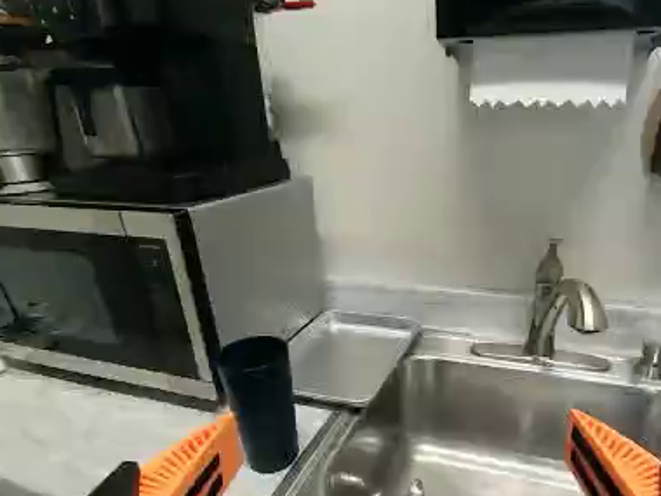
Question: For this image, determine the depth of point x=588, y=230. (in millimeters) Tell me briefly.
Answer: 741 mm.

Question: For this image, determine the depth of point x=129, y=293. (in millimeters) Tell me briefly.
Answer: 655 mm.

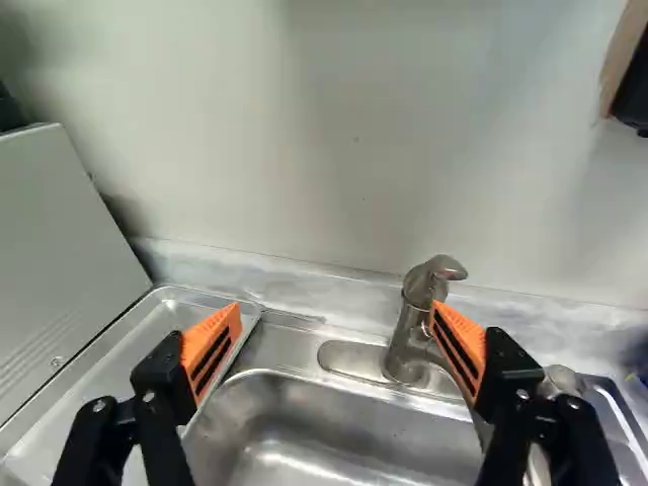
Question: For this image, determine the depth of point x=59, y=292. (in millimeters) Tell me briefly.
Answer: 324 mm.

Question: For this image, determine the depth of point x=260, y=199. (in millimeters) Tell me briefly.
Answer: 376 mm.

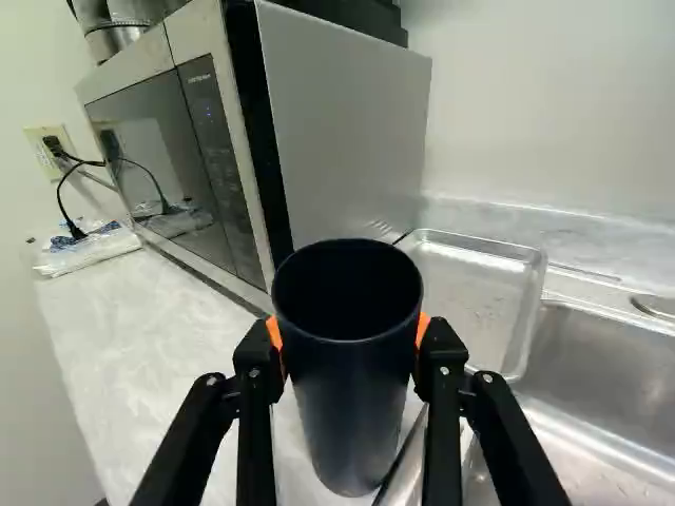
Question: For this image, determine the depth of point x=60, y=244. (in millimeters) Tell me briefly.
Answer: 511 mm.

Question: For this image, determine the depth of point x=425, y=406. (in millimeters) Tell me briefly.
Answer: 235 mm.

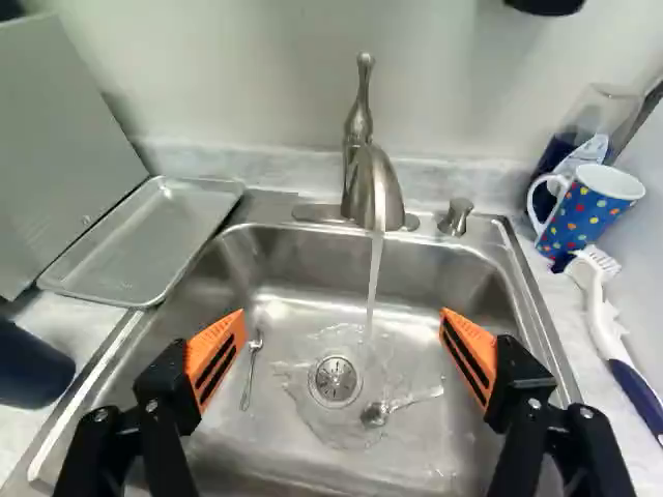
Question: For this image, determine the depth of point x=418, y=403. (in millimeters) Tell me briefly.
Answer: 473 mm.

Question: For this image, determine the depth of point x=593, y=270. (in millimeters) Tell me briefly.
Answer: 363 mm.

